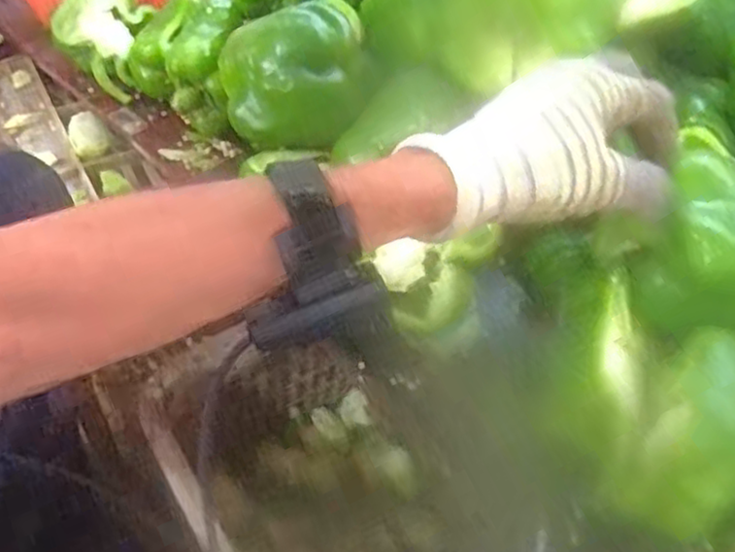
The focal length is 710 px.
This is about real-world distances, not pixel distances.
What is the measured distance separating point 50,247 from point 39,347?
1.51 inches

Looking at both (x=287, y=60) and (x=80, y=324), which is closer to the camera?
(x=80, y=324)

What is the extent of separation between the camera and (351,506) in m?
0.669

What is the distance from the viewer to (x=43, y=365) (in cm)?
27.0

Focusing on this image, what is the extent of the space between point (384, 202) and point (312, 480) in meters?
0.436

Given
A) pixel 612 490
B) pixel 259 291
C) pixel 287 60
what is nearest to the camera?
pixel 259 291

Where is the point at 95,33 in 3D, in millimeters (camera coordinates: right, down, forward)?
(-217, -193, 540)

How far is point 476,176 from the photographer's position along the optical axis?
12.57 inches

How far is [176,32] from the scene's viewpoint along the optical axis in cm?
52.4

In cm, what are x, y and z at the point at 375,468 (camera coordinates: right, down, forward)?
(0.5, 17.8, 68.4)

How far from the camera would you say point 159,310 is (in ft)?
0.930

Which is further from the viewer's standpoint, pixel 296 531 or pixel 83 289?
pixel 296 531

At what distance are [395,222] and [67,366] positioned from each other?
14.8 centimetres

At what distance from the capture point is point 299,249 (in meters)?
0.303

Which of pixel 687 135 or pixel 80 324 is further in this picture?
pixel 687 135

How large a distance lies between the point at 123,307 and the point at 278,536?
43.7 centimetres

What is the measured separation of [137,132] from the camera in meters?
0.557

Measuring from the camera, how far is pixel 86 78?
569 millimetres

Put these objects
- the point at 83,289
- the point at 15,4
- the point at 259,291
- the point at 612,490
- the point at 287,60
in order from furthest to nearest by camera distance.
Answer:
the point at 15,4, the point at 287,60, the point at 612,490, the point at 259,291, the point at 83,289

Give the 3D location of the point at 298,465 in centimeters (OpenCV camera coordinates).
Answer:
(-6.6, 17.7, 68.3)

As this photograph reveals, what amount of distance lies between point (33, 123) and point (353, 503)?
0.437m

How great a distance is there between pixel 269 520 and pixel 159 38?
1.408 feet

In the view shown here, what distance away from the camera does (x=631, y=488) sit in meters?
0.382
